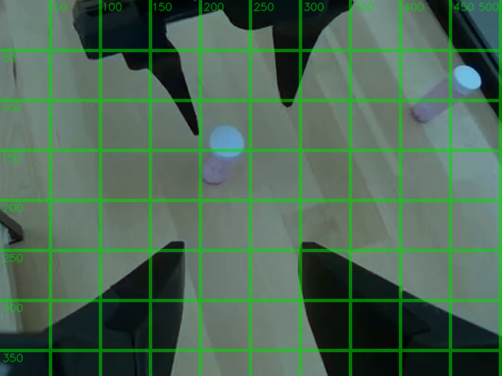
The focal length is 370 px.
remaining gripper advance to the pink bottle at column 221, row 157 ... 17 cm.
